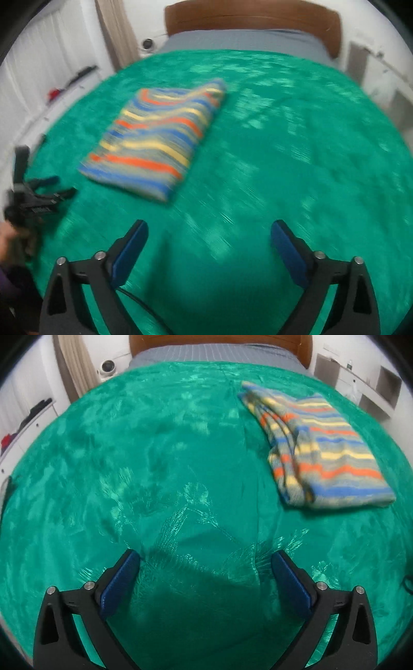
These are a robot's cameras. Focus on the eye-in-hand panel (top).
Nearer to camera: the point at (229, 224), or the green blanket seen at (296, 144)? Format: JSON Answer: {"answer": "point at (229, 224)"}
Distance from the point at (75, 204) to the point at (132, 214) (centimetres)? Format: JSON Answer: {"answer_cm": 12.8}
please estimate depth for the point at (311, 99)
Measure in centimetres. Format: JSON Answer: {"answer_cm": 30.2}
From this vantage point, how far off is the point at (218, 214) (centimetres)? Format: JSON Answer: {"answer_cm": 16.7}
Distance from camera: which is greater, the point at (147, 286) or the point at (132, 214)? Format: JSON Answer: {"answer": "point at (132, 214)"}
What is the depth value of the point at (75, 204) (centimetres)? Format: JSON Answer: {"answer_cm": 19.4}
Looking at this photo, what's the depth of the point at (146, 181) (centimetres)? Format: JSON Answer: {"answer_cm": 18.1}
